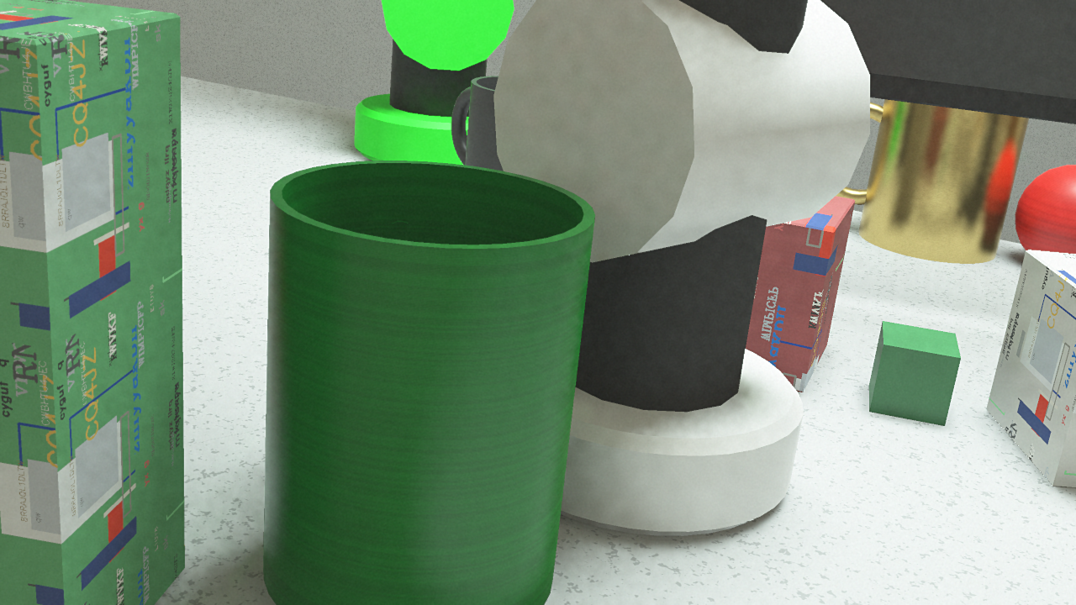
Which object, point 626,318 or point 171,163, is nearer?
point 171,163

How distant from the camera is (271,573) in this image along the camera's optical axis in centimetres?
31.7

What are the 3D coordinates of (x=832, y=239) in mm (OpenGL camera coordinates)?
(120, 25, -470)

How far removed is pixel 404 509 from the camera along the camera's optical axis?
287 millimetres

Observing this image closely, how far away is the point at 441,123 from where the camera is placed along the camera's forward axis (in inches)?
30.99

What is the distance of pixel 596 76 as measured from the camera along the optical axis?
339 millimetres

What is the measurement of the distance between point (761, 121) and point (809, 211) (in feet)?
0.216

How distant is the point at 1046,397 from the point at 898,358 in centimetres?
5.8

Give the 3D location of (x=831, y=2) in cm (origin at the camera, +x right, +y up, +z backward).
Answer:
(14.4, 14.7, -56.6)

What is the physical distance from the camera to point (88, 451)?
26.2cm

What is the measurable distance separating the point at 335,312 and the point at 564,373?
0.063 metres

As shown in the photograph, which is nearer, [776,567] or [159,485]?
[159,485]

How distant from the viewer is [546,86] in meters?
0.355

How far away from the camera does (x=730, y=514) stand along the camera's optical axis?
0.371 meters

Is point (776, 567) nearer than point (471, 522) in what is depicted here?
No

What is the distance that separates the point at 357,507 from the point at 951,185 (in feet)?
1.680

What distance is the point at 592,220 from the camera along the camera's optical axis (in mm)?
298

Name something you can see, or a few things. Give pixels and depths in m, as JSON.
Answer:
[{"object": "block", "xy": [914, 373], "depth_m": 0.470}]
